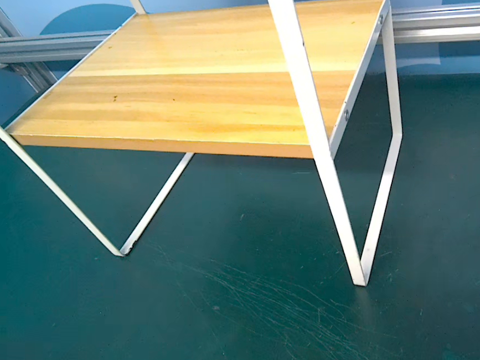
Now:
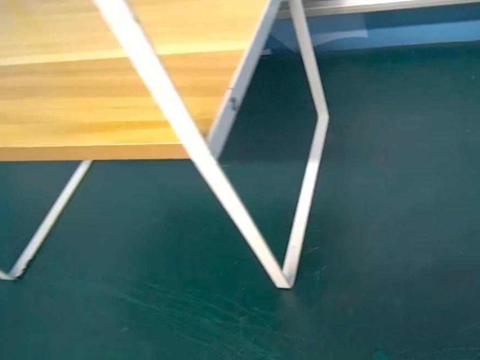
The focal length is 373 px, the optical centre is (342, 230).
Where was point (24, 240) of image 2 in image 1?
[133, 222]
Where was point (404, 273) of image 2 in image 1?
[474, 282]
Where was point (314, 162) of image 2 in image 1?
[388, 174]
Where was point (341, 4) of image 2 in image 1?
[419, 33]
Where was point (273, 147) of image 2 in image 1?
[352, 158]
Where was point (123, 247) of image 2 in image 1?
[215, 237]
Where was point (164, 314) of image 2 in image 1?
[251, 298]
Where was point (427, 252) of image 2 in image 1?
out of view
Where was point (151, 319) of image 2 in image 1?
[240, 301]
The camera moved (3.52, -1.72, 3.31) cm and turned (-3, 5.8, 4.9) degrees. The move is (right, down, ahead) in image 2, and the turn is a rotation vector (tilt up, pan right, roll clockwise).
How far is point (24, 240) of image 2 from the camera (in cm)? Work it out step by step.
Match in image 1: (133, 222)
Lens distortion: small
Corrected for the turn = (133, 222) rotated by (3, -5.8, -4.9) degrees = (79, 222)
Parallax in x = 79 - 24 = 55 px
Pixels from centre = 79 - 342 = -263 px
Depth = (focal length * move right - pixels from centre * move ahead) / parallax = (373 * 3.52 - (-263) * 3.31) / 55 = (1312.96 - (-870.53)) / 55 = 2183.49 / 55 = 39.7 cm
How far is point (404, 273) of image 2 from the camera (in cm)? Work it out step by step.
Match in image 1: (474, 282)
Lens distortion: small
Corrected for the turn = (474, 282) rotated by (3, -5.8, -4.9) degrees = (435, 252)
Parallax in x = 435 - 404 = 31 px
Pixels from centre = 435 - 342 = 93 px
Depth = (focal length * move right - pixels from centre * move ahead) / parallax = (373 * 3.52 - 93 * 3.31) / 31 = (1312.96 - 307.83) / 31 = 1005.13 / 31 = 32.4 cm
